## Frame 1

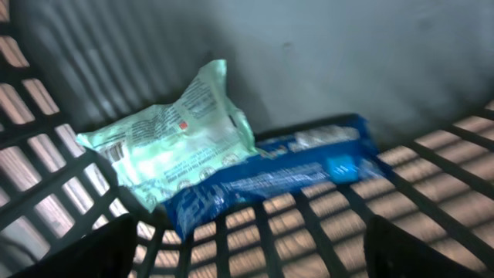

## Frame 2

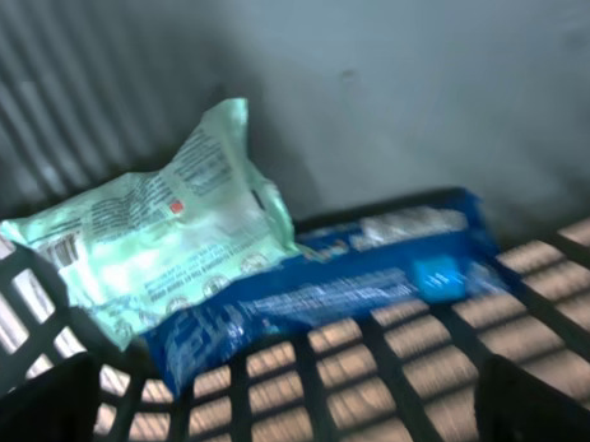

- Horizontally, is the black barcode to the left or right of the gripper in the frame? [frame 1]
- left
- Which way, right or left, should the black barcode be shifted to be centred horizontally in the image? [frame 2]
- right
